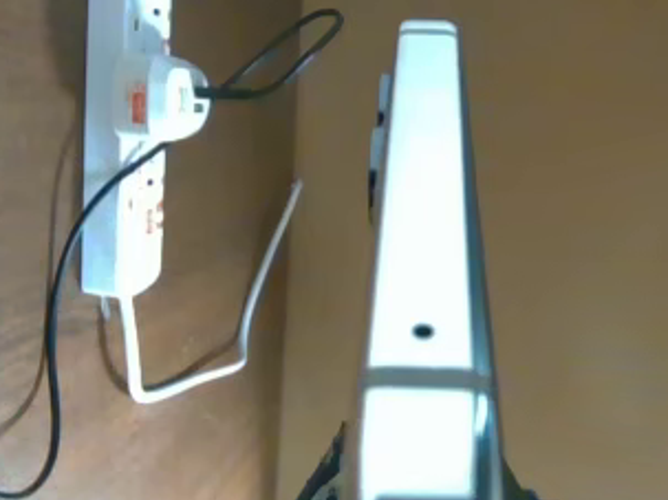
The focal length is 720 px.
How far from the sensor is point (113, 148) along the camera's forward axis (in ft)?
1.46

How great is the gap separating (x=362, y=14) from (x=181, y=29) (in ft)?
0.98

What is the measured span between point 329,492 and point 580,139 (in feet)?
2.38

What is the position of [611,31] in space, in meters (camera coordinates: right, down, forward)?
(0.292, -0.229, 0.709)

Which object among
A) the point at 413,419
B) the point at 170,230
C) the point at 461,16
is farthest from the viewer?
the point at 461,16

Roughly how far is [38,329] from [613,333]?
571mm

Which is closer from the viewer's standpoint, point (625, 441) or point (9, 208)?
point (9, 208)

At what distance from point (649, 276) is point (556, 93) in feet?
0.72

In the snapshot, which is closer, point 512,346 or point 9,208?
point 9,208

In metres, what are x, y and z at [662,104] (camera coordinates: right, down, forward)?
(0.343, -0.152, 0.704)

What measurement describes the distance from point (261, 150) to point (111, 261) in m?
0.30

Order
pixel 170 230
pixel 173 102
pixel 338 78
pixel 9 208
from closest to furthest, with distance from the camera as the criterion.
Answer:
pixel 9 208
pixel 173 102
pixel 170 230
pixel 338 78

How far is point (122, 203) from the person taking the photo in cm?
45.4

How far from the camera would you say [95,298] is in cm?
48.4

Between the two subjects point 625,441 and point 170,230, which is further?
point 625,441

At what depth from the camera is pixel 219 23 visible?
0.60 meters

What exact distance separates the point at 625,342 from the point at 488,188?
224mm

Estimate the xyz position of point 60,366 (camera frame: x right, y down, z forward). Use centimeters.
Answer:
(-16.1, 6.9, 45.8)

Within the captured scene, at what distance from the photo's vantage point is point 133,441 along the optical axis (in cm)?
55.5

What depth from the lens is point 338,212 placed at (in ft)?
2.72

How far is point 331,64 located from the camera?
807 mm

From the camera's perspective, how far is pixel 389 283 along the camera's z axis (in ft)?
0.27

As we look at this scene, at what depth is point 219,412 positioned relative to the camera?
70.9cm
